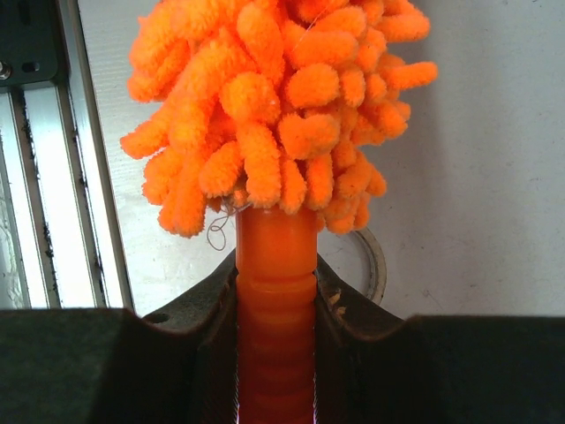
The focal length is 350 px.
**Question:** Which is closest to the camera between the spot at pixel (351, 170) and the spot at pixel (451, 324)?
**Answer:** The spot at pixel (451, 324).

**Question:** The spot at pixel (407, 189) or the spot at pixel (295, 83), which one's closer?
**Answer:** The spot at pixel (295, 83).

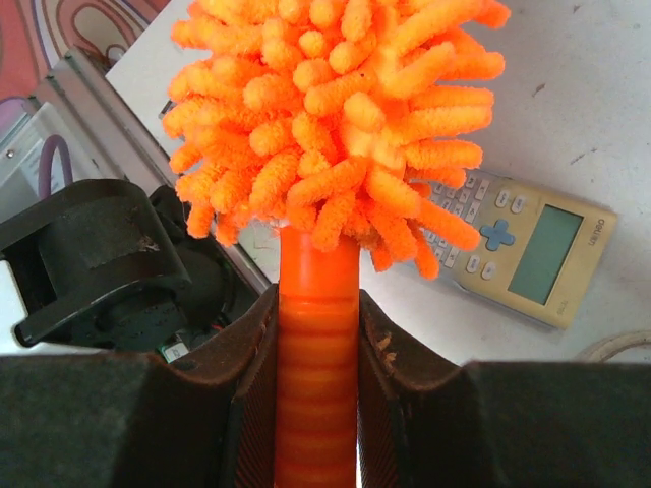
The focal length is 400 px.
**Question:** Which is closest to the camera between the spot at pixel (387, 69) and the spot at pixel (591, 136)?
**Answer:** The spot at pixel (387, 69).

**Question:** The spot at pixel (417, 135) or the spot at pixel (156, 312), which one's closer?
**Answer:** The spot at pixel (417, 135).

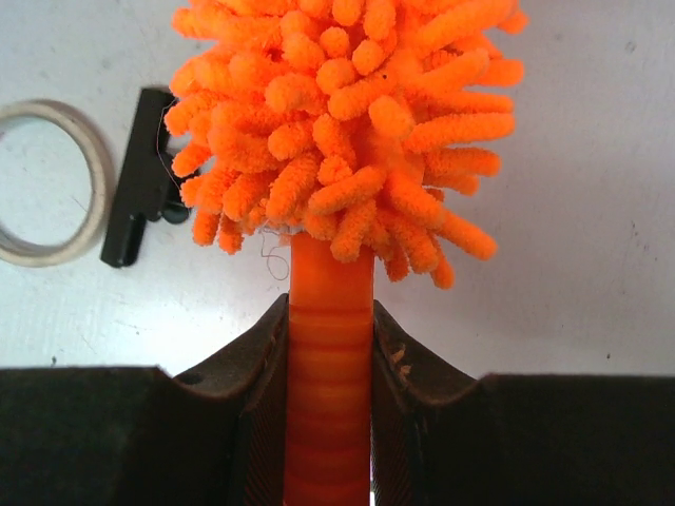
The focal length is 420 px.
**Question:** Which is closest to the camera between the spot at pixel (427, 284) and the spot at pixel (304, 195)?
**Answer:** The spot at pixel (304, 195).

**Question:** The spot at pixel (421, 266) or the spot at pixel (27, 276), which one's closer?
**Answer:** The spot at pixel (421, 266).

